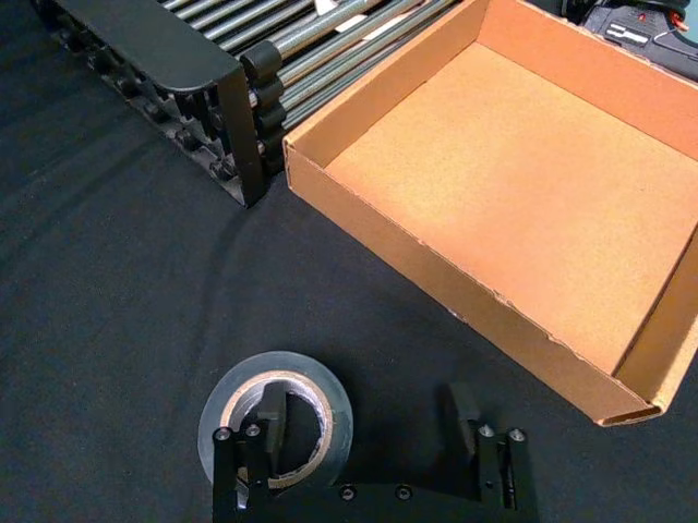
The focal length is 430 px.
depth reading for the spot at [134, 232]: 23.1 centimetres
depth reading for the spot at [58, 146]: 25.8 centimetres
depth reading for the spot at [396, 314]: 21.5 centimetres
